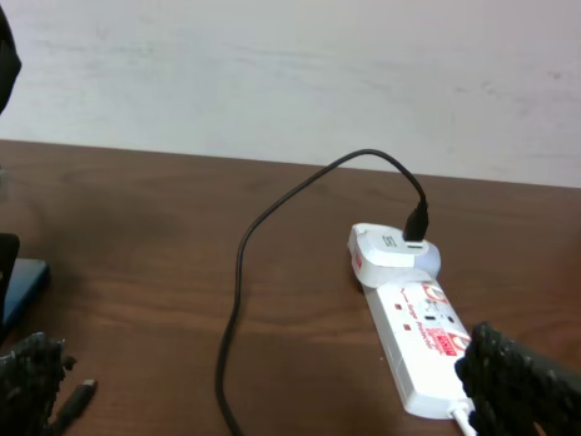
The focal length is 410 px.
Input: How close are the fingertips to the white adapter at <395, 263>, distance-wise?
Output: 27.6cm.
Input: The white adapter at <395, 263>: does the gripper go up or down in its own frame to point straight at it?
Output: Down.
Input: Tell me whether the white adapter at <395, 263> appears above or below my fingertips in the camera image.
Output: Above.
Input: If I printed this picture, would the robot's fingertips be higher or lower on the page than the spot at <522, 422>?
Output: Higher.
